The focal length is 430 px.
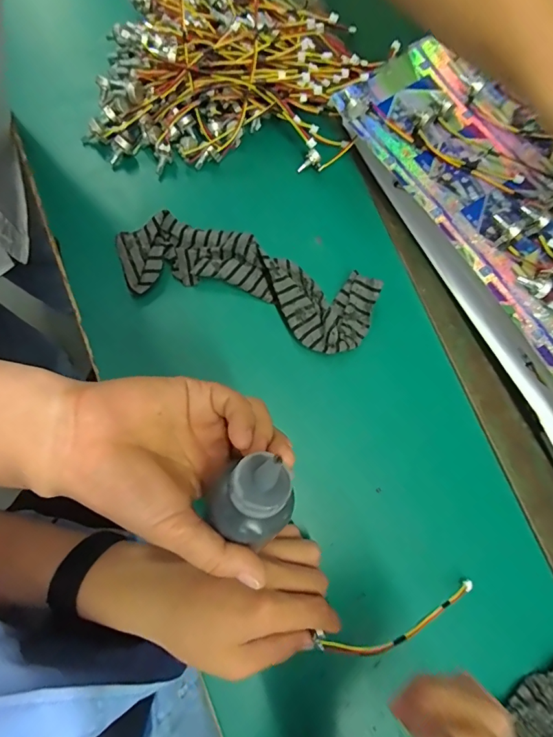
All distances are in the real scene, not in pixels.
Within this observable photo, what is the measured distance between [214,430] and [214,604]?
0.120 m

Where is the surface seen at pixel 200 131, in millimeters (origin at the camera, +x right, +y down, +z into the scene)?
(-74, -230, 414)

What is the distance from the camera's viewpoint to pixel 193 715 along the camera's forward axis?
1.150 feet

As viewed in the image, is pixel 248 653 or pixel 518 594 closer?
pixel 248 653

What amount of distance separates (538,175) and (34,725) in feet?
1.696

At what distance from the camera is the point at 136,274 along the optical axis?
0.364 meters

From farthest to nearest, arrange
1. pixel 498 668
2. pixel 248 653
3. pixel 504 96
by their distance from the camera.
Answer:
pixel 504 96 > pixel 498 668 > pixel 248 653

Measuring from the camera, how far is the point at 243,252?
0.380m

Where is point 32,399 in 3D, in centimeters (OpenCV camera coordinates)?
(-11.7, 1.5, 20.4)

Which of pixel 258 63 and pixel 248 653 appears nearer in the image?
pixel 248 653

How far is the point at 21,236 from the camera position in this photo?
49.5 centimetres

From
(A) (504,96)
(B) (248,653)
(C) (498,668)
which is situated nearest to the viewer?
(B) (248,653)

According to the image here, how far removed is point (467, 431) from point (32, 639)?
0.400 meters

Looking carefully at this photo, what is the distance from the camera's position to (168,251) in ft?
1.211

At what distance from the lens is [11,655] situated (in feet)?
0.891

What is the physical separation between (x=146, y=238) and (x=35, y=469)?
0.760ft

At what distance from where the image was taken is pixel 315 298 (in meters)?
0.387

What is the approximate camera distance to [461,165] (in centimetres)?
38.4

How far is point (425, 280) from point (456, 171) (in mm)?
98

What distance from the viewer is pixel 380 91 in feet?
1.334

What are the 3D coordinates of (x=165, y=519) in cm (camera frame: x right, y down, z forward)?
(-5.5, 7.5, 21.2)

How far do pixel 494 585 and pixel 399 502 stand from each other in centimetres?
10.3
